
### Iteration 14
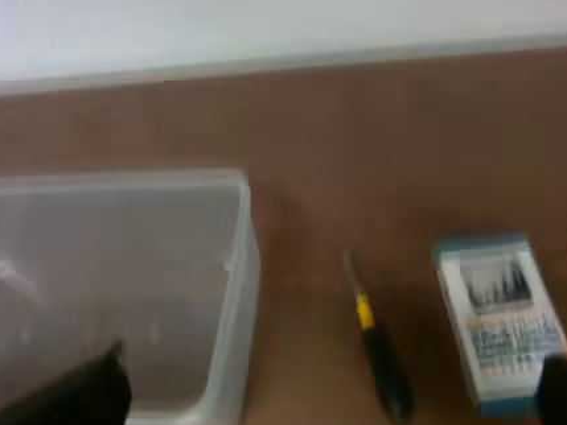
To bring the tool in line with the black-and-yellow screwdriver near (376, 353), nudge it right.

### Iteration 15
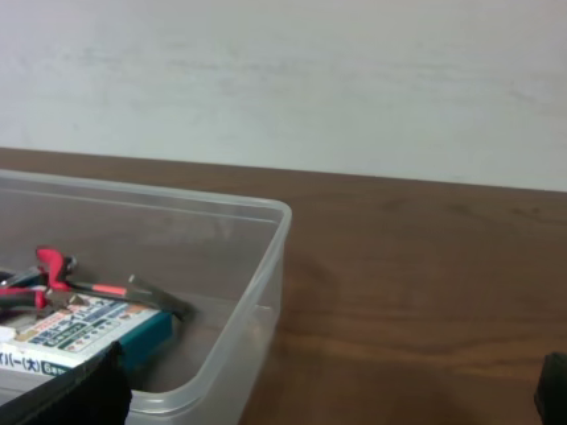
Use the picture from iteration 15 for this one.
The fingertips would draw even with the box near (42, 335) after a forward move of 0.149 m.
